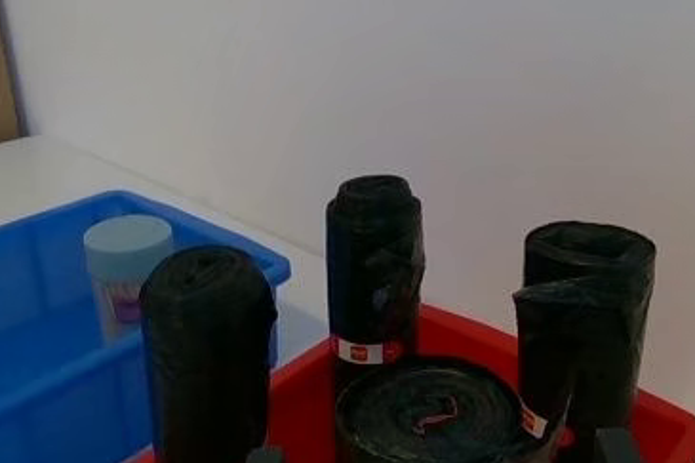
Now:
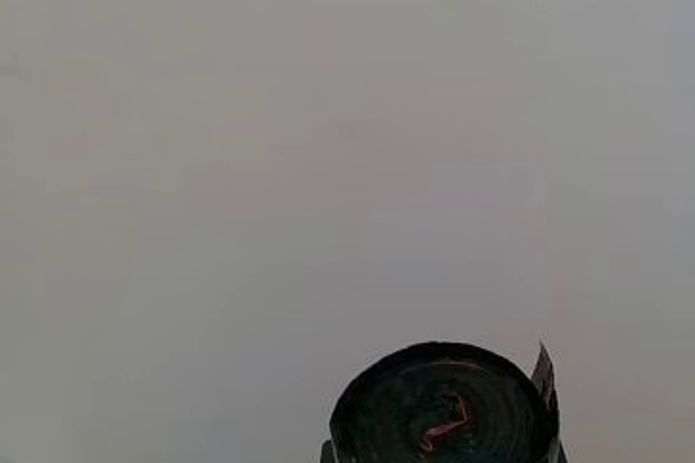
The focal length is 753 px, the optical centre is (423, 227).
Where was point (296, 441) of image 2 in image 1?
[416, 144]
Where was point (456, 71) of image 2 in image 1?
out of view
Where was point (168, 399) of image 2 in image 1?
[279, 99]
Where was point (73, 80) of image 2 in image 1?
out of view
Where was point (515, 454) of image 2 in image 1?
on the gripper
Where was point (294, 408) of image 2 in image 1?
[415, 107]
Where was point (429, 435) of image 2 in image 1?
on the gripper
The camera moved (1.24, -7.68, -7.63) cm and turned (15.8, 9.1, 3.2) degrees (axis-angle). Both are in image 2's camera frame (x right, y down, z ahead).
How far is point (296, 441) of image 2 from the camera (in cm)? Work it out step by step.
Match in image 1: (416, 144)
Lens distortion: small
With the camera's turn undone = (416, 144) rotated by (-15.8, -9.1, -3.2) degrees = (295, 358)
Disparity in y = 358 - 441 = -83 px
Pixels from centre = 358 - 227 = 131 px
Depth = (focal length * move down - pixels from centre * move ahead) / disparity = (753 * (-7.68) - 131 * (-7.63)) / (-83) = (-5783.04 - (-999.53)) / (-83) = -4783.51 / (-83) = 57.6 cm
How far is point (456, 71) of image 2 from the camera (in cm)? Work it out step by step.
Match in image 1: out of view, so can't triangulate
Depth ≈ 47.6 cm
